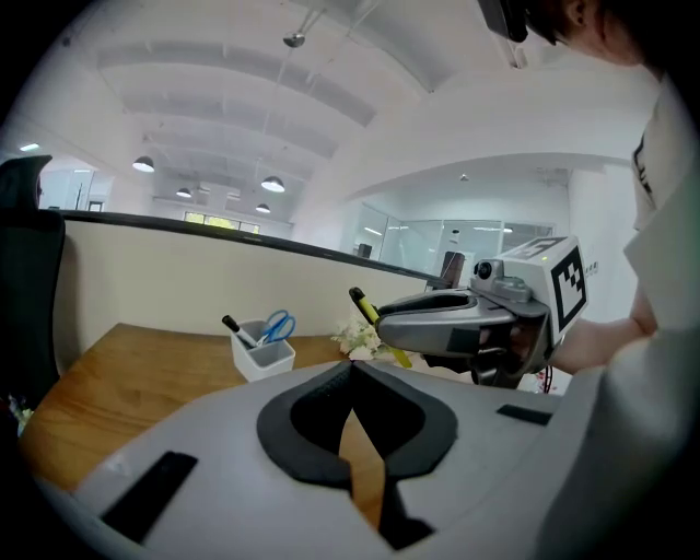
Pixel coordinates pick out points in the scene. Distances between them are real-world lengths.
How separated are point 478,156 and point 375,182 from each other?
141.4 cm

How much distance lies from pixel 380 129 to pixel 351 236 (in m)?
2.08

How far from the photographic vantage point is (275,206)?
206.14 inches

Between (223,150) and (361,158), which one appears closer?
(361,158)

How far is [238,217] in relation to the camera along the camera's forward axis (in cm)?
479.1

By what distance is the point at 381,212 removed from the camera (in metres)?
3.93

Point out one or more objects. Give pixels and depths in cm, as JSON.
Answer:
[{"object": "knife", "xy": [365, 311], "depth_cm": 13.2}]

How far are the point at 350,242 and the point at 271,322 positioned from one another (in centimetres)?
316.2

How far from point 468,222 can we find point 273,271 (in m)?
3.59

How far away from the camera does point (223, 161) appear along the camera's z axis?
3.39m

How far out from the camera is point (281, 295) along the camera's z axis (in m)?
0.46

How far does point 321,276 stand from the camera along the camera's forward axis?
52.5 cm

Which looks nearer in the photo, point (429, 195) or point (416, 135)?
point (416, 135)

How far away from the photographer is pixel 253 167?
3.89 m

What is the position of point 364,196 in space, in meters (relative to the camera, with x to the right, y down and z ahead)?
(0.238, -1.458, 2.711)

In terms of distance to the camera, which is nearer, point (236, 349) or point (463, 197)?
point (236, 349)

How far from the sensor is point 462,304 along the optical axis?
14.5 cm

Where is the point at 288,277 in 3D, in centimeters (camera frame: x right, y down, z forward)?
(-18.5, -0.5, 46.6)
